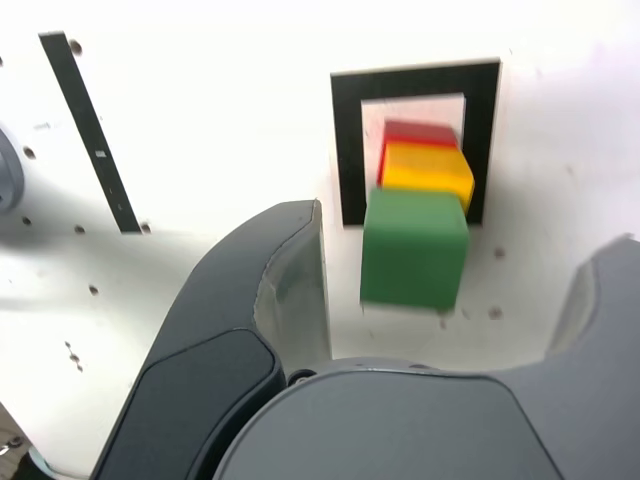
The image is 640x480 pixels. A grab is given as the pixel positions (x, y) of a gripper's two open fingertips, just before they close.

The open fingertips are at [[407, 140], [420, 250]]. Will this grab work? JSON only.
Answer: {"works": false, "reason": "finger_hits_object"}

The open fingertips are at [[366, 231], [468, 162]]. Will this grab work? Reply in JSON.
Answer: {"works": false, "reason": "finger_hits_object"}

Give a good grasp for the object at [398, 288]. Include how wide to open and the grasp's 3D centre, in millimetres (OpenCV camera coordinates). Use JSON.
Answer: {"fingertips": [[342, 217], [477, 230]], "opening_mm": 63, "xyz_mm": [43, -8, 184]}

